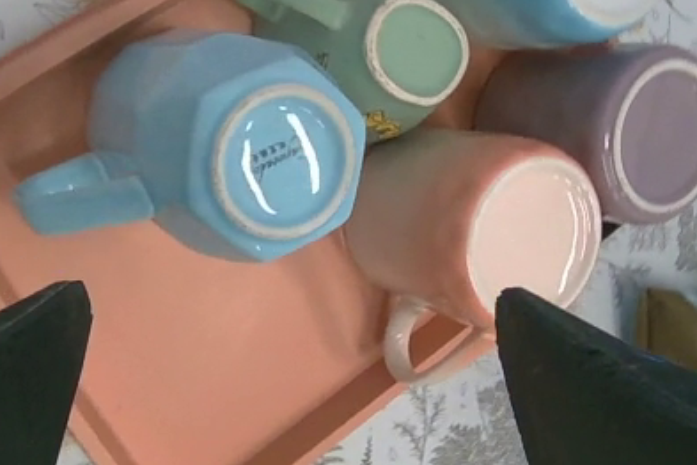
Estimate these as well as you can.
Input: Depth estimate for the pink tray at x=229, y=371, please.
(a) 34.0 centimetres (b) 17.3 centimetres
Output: a
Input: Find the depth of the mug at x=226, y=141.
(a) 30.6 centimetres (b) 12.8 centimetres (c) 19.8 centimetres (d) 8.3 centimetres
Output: c
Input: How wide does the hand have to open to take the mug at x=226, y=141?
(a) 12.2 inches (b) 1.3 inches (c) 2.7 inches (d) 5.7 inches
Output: c
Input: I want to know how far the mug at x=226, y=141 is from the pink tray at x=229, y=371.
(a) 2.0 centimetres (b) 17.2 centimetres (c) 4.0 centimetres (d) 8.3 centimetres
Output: b
